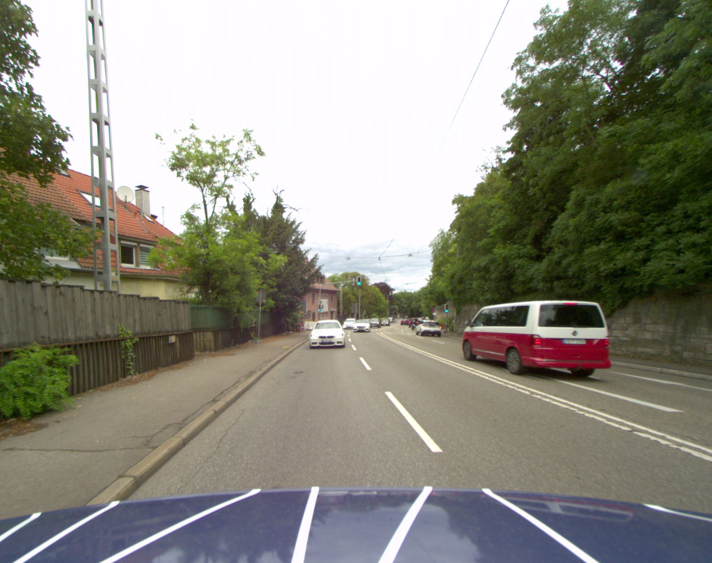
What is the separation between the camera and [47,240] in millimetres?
6090

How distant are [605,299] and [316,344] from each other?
1266cm

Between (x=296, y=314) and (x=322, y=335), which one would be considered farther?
(x=296, y=314)

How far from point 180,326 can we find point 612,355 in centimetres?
1093

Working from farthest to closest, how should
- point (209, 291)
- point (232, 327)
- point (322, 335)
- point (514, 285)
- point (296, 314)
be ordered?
point (296, 314) → point (514, 285) → point (322, 335) → point (232, 327) → point (209, 291)

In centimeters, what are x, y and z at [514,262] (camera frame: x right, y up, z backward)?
(854, 91, -1999)

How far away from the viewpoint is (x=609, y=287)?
46.6ft

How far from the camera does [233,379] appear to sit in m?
7.94

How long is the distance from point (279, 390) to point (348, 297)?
213ft

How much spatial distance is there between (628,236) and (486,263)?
10742mm

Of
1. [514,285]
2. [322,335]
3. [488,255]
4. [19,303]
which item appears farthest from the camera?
[488,255]

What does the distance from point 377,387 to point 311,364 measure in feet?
13.3

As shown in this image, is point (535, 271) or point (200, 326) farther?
point (535, 271)

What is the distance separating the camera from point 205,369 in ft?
29.9

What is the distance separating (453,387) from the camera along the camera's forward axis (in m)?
8.44

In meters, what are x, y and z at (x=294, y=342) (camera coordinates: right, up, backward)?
(-4.04, -3.88, -20.45)

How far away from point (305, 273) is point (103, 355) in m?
19.6

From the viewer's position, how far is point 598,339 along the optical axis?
7.42m

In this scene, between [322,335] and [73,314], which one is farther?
[322,335]

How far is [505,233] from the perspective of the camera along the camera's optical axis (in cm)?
2161

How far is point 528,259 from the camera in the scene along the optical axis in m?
19.5

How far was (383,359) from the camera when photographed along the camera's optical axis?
46.1 ft

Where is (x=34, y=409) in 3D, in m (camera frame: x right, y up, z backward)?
(-4.43, -1.74, -3.88)
